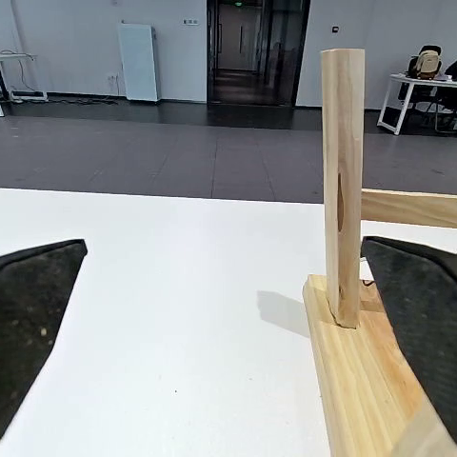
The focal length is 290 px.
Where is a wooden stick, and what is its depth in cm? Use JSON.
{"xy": [343, 66], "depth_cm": 20.0}
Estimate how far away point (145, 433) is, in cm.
20.2
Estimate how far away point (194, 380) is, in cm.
23.8
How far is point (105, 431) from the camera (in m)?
0.201
